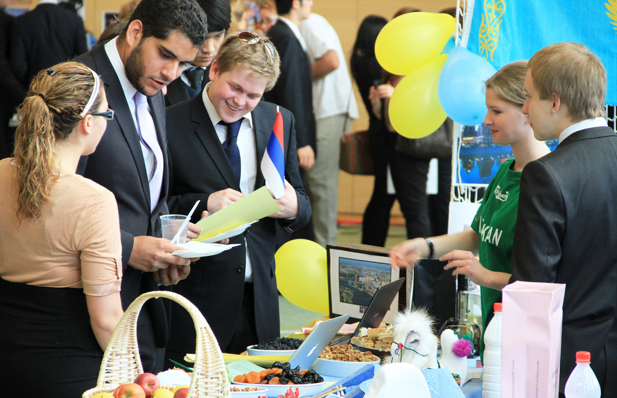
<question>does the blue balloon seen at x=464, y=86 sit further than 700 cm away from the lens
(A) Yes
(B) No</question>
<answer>(B)</answer>
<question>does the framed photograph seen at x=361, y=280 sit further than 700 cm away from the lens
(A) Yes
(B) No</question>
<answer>(B)</answer>
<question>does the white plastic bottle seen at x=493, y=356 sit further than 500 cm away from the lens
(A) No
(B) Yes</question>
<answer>(A)</answer>
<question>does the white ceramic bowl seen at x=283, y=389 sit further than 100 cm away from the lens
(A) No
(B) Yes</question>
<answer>(B)</answer>
